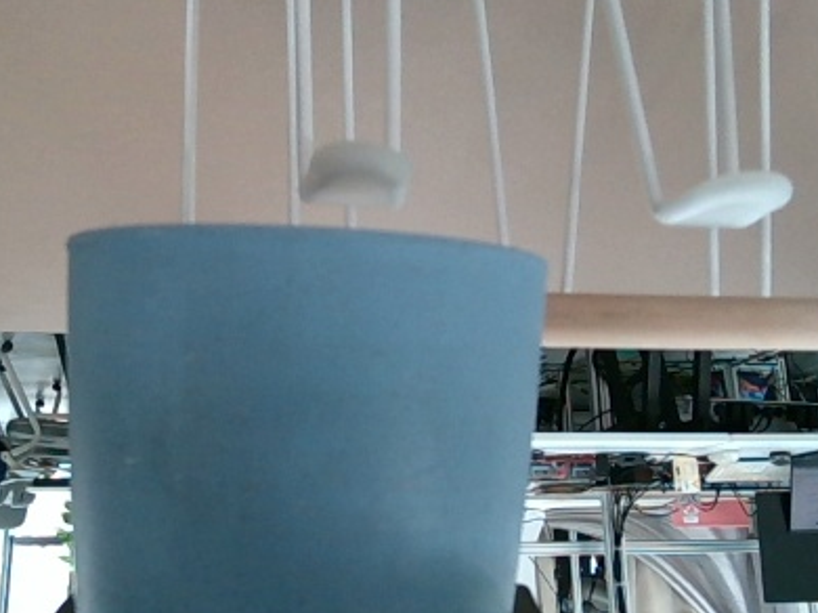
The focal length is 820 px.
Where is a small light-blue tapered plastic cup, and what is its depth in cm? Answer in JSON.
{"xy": [307, 402], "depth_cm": 9.7}
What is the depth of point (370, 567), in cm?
10.3
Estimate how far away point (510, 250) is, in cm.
10.7
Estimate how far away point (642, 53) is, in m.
0.390
